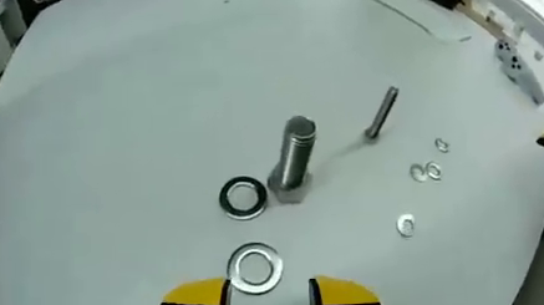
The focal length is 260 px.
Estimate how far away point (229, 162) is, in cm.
21.8
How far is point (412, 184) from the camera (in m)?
0.209
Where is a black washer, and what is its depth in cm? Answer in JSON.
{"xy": [240, 214], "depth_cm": 19.1}
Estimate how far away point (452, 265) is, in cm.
16.5
